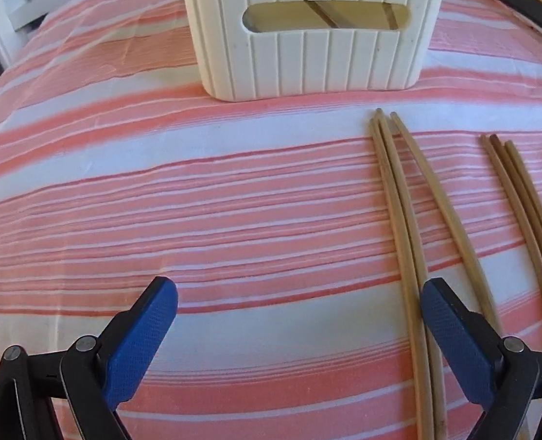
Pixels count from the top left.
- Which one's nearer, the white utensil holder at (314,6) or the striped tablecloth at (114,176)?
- the white utensil holder
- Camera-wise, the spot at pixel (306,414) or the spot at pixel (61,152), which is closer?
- the spot at pixel (306,414)
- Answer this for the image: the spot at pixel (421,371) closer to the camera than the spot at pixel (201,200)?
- yes
